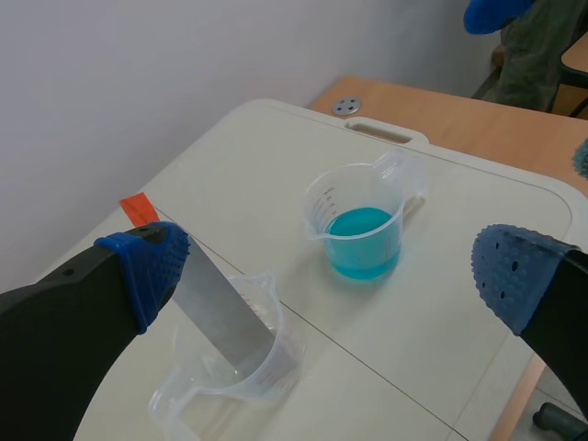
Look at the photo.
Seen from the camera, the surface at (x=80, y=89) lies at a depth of 58.6 cm.
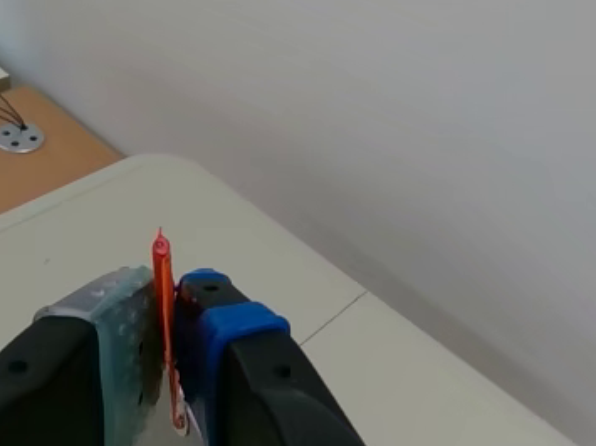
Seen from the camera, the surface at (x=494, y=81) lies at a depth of 60.4 cm.
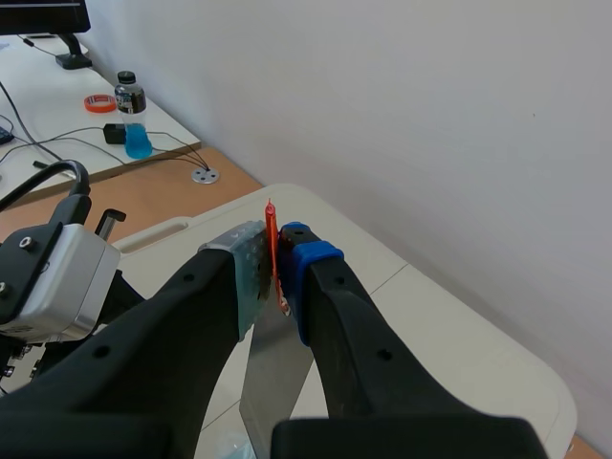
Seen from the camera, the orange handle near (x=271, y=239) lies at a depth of 12.5 cm.
